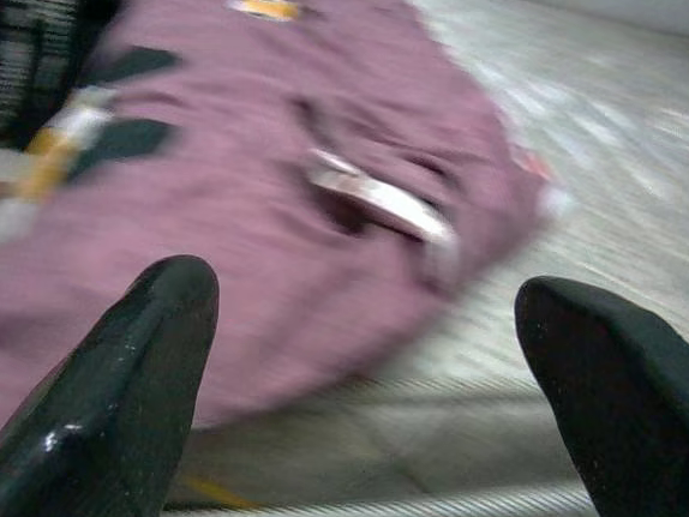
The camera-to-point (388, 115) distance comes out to 344 mm.
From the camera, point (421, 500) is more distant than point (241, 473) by 36 mm.
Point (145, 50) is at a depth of 484 mm.
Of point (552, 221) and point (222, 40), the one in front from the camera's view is point (552, 221).
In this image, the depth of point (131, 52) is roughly 483 mm.
